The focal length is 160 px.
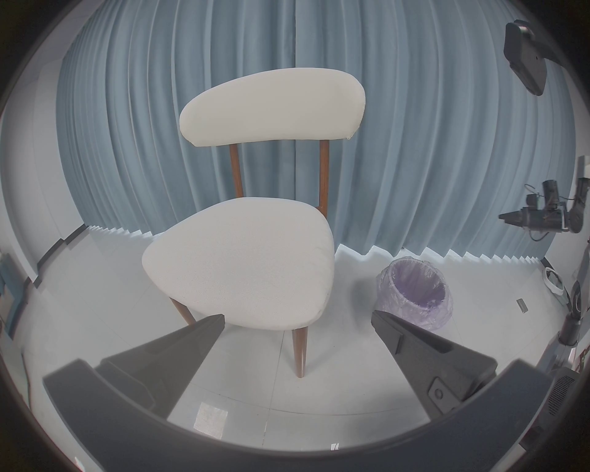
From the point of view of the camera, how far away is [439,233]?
753 millimetres

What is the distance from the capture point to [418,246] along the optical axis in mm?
786

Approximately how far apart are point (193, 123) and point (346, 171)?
22.12 inches

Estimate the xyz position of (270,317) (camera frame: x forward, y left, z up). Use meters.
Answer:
(0.187, 0.030, -0.103)

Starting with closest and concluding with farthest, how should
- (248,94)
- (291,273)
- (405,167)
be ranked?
(291,273) → (248,94) → (405,167)

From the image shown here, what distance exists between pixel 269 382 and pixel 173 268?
469 mm

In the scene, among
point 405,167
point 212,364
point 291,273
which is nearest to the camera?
point 291,273

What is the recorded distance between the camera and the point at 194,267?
0.249 meters

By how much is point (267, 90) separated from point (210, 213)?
0.338 meters

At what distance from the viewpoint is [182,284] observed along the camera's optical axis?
221mm

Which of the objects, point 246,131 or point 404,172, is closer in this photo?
point 246,131

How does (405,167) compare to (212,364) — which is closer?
(212,364)

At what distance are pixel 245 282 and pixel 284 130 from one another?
1.201ft

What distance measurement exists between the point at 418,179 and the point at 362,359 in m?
0.764

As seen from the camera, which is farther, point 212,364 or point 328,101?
point 212,364

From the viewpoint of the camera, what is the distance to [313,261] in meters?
0.262

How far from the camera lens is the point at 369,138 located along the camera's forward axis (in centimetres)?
56.4

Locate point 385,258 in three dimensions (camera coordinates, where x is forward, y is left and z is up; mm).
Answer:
(856, -539, -133)

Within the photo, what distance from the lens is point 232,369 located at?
430mm

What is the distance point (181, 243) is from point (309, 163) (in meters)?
0.556

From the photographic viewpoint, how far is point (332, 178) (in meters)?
0.647

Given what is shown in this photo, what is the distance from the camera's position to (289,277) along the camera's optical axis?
0.233 meters

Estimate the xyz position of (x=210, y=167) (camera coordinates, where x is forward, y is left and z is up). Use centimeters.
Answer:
(73.6, 44.1, 36.0)
